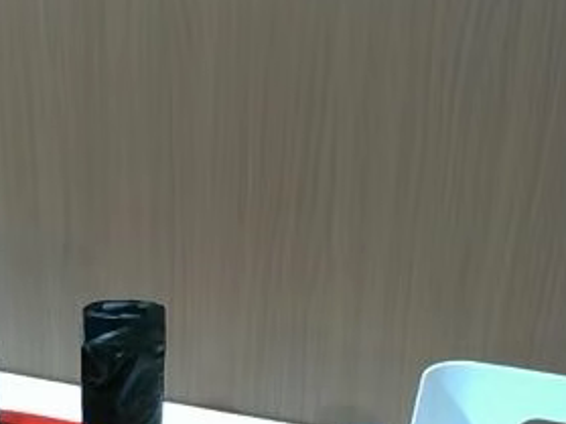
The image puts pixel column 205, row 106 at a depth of 57.4 centimetres.
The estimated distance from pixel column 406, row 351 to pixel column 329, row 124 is 17.8 centimetres.
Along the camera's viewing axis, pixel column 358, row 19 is 53.9 centimetres out.
